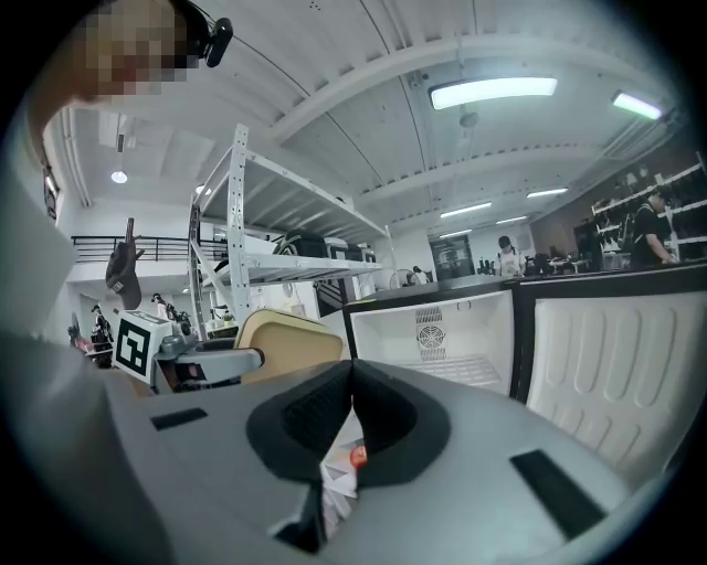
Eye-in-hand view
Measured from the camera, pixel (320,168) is 1930 mm away.
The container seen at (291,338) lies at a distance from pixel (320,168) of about 2337 mm.
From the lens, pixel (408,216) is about 4443 mm away.
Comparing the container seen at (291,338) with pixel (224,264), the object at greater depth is pixel (224,264).
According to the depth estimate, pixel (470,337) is 470 mm from the camera.
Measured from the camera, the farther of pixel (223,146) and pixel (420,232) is pixel (420,232).
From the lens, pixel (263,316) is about 194 mm away.
